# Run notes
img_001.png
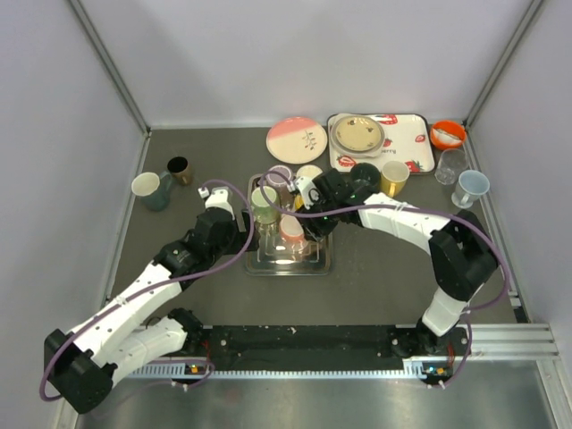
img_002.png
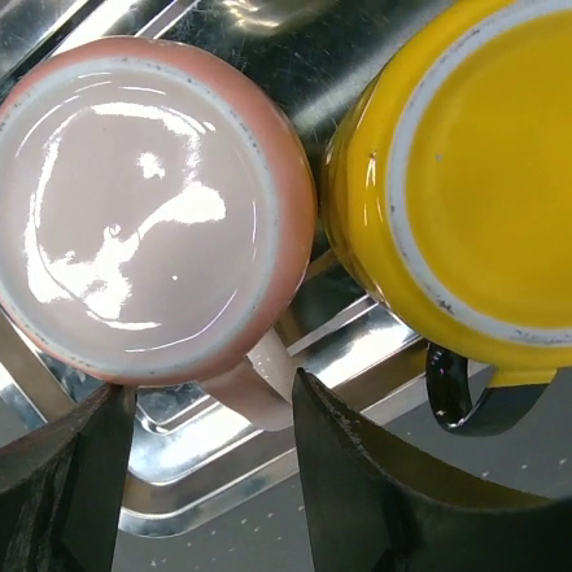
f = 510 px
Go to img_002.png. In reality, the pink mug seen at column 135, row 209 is 0.076 metres wide.
